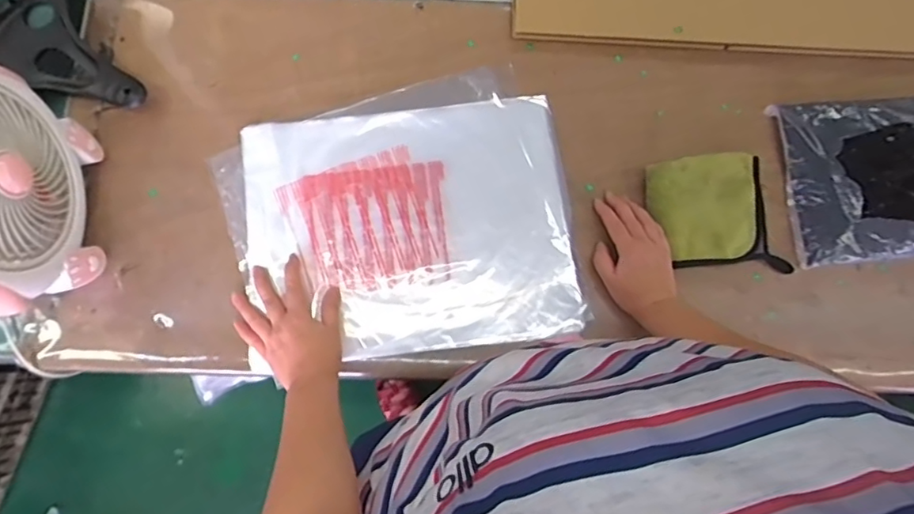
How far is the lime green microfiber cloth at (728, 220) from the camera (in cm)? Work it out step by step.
Opposite edges: (645, 169), (793, 270)
Physical size ≈ 22.4 cm
Size in pixels = √((793 − 645)² + (270 − 169)²) = 179 px
Focal length ≈ 560 px
Depth = focal length × physical size / size in pixels = 560 × 22.4 / 179 = 70.1 cm
